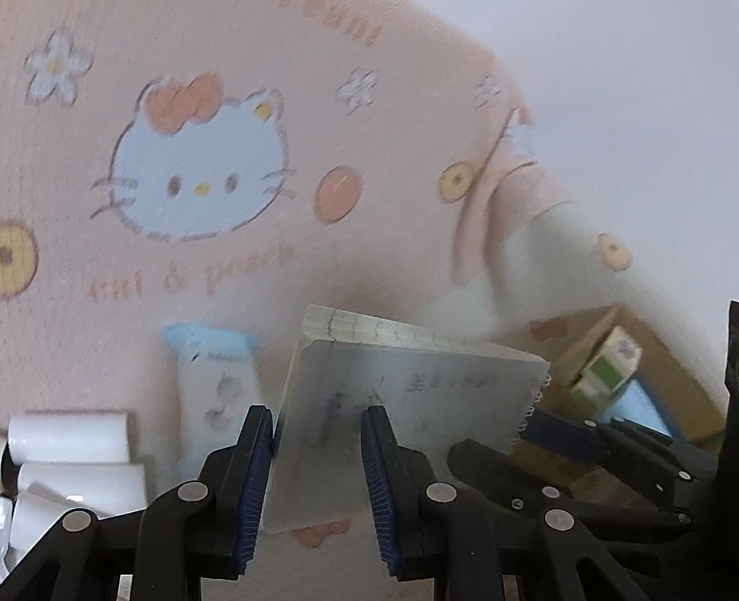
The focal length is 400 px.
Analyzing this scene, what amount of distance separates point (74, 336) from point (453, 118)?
0.522 metres

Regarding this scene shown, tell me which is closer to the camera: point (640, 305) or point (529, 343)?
point (640, 305)

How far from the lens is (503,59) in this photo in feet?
1.875

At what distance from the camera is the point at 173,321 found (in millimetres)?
328

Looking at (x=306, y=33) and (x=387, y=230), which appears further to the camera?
(x=387, y=230)

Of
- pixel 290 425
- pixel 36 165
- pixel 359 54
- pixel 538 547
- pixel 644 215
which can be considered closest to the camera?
pixel 538 547

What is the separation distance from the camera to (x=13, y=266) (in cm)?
20.6

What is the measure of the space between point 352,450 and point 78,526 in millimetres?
92

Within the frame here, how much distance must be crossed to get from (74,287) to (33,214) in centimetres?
7.0

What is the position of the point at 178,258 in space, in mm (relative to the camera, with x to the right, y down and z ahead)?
(-168, -39, 320)

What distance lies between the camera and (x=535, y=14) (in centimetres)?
52.1

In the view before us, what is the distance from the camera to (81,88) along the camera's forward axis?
195 millimetres

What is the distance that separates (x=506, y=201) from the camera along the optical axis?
1.724 feet

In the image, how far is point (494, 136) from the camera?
54.2 cm

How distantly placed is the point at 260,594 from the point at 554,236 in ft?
1.707

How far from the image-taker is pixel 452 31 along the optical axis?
44.1cm

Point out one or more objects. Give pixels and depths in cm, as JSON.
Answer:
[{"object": "notebook", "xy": [395, 390], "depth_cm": 13.2}, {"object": "blue-and-white packet", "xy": [215, 384], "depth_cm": 29.6}]

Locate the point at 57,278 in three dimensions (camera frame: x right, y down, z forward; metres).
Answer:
(-0.241, -0.020, 0.237)
